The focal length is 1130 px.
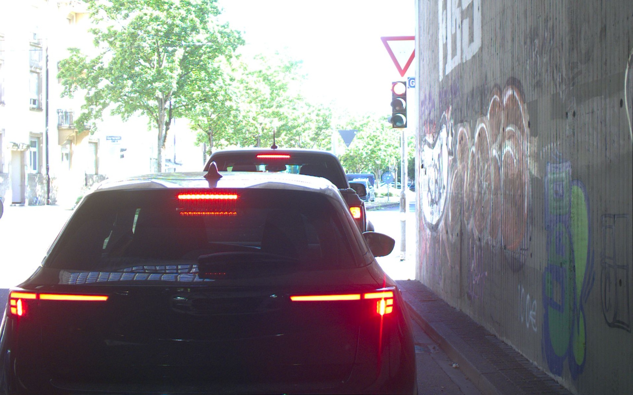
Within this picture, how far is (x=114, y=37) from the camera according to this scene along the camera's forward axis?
57.0 metres

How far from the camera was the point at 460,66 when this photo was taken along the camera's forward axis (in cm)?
1265

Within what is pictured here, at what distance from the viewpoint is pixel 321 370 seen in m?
4.37

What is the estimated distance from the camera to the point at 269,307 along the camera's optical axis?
14.1 feet

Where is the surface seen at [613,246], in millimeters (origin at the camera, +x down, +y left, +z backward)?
(308, -1742, -6590)

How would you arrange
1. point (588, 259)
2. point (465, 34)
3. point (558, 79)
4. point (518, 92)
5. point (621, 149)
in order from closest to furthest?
point (621, 149)
point (588, 259)
point (558, 79)
point (518, 92)
point (465, 34)

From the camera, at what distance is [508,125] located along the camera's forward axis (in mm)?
9827

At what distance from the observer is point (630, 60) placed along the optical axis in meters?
6.32

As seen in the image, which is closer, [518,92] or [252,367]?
[252,367]

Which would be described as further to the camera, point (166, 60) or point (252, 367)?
point (166, 60)

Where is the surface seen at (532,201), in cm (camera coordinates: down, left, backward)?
(6, -173, -894)

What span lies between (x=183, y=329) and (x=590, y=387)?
368cm

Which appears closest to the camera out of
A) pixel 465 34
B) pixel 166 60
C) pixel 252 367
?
pixel 252 367

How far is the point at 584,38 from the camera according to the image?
7.26 m

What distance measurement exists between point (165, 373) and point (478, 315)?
7.56 m

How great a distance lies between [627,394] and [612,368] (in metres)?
0.29

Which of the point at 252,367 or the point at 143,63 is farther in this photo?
the point at 143,63

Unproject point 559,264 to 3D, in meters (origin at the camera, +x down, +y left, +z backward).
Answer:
(0.49, -1.71, -7.87)

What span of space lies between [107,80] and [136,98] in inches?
141

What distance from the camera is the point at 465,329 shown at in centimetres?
1081

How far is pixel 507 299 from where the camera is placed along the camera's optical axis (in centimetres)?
990

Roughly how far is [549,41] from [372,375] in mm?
4507

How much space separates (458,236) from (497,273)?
243cm
